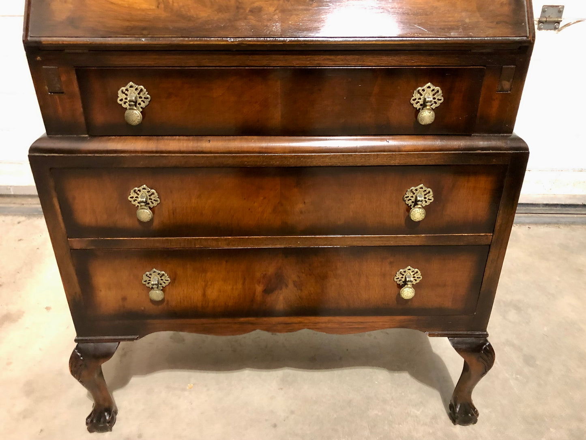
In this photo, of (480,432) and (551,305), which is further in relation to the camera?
(551,305)

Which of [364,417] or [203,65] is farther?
[364,417]

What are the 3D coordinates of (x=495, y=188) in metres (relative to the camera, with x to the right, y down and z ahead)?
(0.47, -0.07, 1.04)

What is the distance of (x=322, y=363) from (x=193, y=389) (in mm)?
439

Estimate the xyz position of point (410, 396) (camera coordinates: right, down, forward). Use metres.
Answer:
(0.38, 0.56, 1.43)

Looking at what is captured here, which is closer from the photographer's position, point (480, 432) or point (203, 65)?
point (203, 65)

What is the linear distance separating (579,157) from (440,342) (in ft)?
4.18

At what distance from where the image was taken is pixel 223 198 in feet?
3.42

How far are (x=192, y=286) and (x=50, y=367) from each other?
0.75 metres

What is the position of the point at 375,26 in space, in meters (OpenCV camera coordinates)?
(0.17, -0.39, 0.91)

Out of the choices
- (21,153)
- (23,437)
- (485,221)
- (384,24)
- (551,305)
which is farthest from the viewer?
(21,153)

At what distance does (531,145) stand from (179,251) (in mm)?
1833

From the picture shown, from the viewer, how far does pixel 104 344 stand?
3.95ft

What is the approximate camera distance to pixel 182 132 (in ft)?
3.27

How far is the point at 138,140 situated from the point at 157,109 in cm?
8

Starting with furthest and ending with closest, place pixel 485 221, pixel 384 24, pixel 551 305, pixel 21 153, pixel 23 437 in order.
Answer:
pixel 21 153 → pixel 551 305 → pixel 23 437 → pixel 485 221 → pixel 384 24

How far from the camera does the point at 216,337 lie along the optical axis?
1.66 metres

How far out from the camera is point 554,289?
189 centimetres

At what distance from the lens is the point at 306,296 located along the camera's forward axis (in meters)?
1.17

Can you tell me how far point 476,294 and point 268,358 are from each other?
29.6 inches

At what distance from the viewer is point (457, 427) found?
4.39 ft

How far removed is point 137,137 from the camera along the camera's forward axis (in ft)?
3.25

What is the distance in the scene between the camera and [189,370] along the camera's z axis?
1.52 meters
